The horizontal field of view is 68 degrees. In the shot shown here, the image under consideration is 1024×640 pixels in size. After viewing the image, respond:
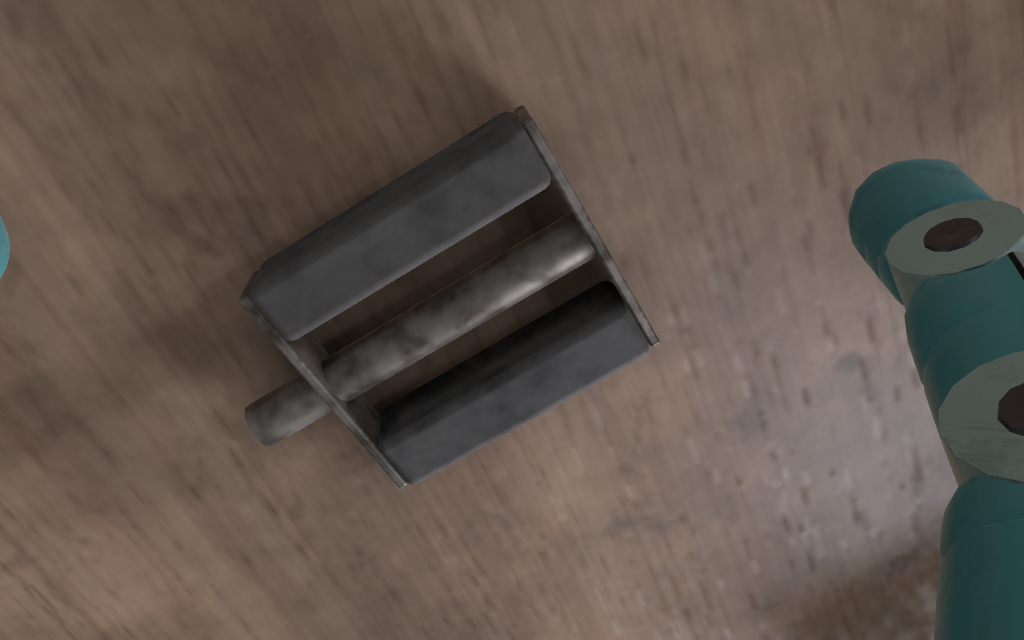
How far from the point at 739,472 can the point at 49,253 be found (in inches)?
8.57

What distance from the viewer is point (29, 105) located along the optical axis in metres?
0.185

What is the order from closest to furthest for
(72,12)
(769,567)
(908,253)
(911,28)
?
1. (908,253)
2. (72,12)
3. (911,28)
4. (769,567)

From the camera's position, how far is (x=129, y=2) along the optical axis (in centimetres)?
17.8

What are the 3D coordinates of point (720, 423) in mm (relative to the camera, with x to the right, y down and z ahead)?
(68, 34, 249)

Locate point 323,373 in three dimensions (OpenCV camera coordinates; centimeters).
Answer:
(-5.1, 1.5, 20.8)

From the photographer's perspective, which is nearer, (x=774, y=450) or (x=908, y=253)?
(x=908, y=253)

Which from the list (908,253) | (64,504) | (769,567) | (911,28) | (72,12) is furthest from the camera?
(769,567)

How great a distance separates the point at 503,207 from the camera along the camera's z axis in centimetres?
18.6

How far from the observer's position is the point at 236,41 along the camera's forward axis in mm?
184

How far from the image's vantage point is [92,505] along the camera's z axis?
236 mm

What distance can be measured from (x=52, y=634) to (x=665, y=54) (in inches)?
10.49

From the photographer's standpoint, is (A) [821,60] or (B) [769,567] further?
(B) [769,567]

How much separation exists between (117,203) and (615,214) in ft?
0.432

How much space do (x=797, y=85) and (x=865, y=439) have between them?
0.408ft

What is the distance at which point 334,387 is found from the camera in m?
0.208

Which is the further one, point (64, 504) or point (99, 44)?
point (64, 504)

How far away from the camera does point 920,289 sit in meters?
0.094

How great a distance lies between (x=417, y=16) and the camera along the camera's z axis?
7.31 inches

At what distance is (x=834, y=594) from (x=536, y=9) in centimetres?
23.7

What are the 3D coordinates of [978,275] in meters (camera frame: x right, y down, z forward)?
(0.053, -0.005, 0.088)

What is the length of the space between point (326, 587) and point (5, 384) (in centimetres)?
11.7

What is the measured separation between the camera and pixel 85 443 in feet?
0.743
